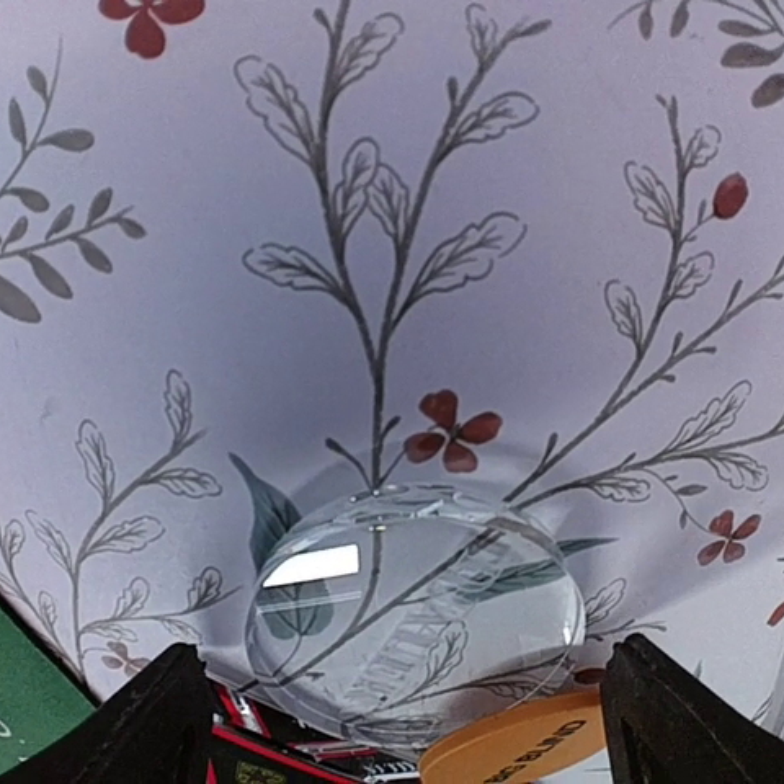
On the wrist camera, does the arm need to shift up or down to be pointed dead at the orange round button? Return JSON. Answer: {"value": "down"}
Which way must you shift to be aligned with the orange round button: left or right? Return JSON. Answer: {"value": "right"}
